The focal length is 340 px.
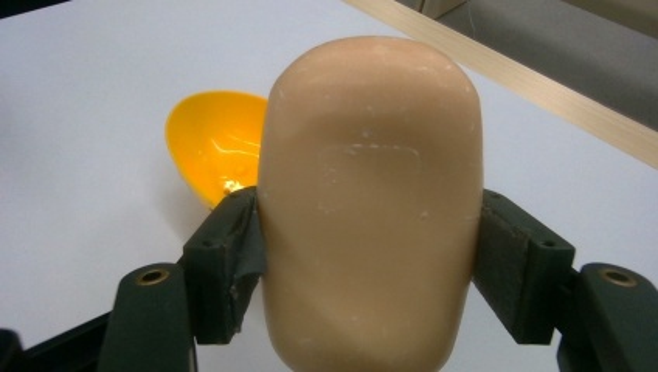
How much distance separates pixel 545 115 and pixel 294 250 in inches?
13.18

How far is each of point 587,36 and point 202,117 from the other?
1.663 metres

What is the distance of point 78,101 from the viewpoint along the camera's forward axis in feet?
0.889

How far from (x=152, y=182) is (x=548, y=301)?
234 mm

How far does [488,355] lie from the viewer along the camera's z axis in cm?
19.0

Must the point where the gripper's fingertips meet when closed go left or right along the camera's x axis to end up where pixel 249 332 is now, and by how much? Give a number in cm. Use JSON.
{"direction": "left", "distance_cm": 5.1}

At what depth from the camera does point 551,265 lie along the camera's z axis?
6.6 centimetres

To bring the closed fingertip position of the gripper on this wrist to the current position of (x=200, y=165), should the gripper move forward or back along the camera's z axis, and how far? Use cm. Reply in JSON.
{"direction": "forward", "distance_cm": 10.2}

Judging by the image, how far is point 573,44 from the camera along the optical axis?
1.358 m

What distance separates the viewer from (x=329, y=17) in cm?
37.2

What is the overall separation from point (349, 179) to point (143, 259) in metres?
0.178

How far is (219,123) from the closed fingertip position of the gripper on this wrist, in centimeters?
14.7

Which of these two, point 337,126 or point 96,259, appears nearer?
point 337,126

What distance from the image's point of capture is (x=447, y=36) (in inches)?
17.24

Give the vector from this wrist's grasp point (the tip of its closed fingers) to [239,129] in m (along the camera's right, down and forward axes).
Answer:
(-0.069, -0.045, 0.117)

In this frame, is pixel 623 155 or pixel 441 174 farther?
pixel 623 155

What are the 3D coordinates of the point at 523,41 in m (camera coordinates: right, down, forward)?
(0.824, -0.611, 1.412)

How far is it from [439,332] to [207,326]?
54 mm

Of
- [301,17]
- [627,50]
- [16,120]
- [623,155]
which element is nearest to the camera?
[16,120]

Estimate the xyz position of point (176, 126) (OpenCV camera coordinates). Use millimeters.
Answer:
(-91, -35, 201)

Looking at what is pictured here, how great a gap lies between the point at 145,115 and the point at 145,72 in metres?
0.056

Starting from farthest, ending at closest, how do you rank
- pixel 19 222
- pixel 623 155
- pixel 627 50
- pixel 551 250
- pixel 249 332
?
pixel 627 50 → pixel 623 155 → pixel 19 222 → pixel 249 332 → pixel 551 250

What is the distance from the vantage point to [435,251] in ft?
0.254

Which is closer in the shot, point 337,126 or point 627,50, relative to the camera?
point 337,126

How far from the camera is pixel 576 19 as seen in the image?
1329 mm

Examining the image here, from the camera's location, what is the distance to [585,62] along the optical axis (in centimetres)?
136.1

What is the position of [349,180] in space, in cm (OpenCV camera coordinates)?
(0.5, -0.1, 7.3)
